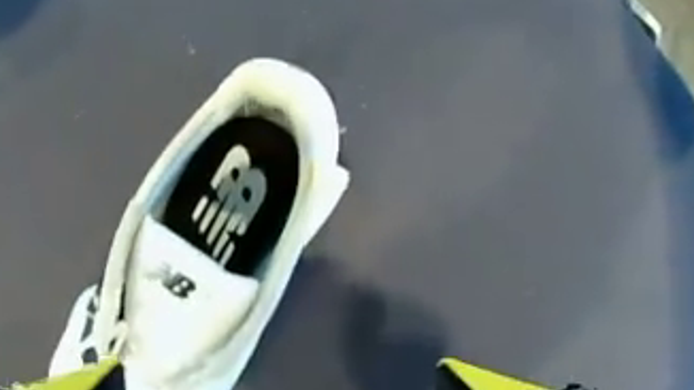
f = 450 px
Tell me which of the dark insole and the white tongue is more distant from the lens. the dark insole
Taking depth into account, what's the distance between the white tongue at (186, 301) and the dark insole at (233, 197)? 7.4 centimeters
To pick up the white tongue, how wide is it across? 4.6 centimeters
